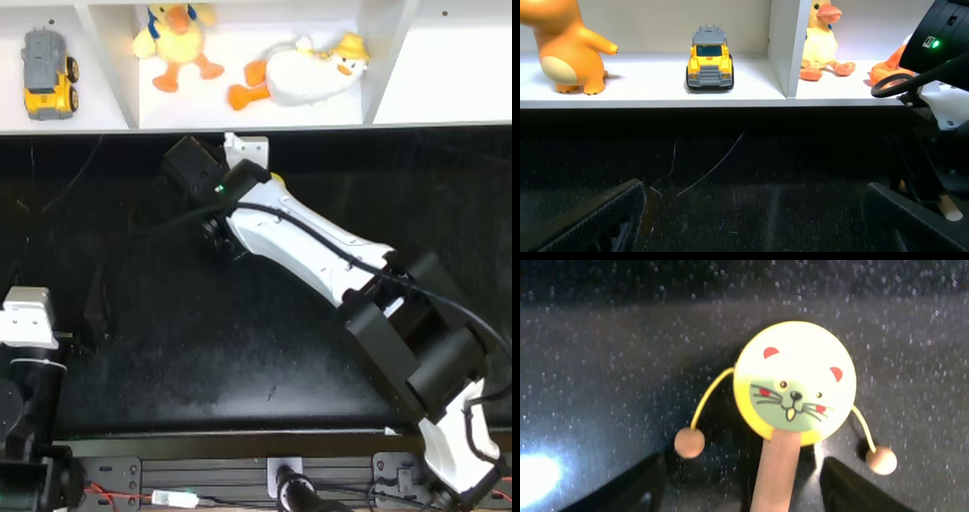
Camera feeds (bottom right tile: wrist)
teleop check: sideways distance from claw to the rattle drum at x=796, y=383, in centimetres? Should be 1.9 centimetres to the right.
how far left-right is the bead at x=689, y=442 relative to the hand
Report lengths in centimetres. Close to 2.1 centimetres to the left.
